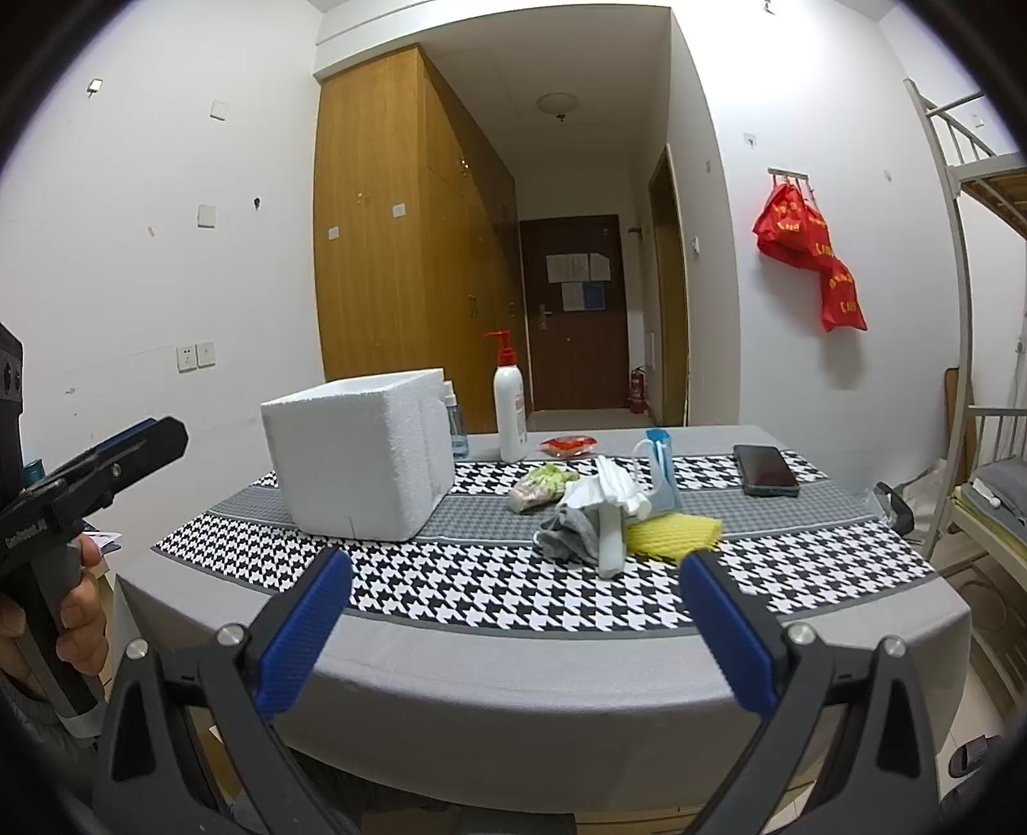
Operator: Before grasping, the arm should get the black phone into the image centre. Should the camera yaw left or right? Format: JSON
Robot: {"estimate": "right"}
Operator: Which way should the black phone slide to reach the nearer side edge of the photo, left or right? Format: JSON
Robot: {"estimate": "right"}
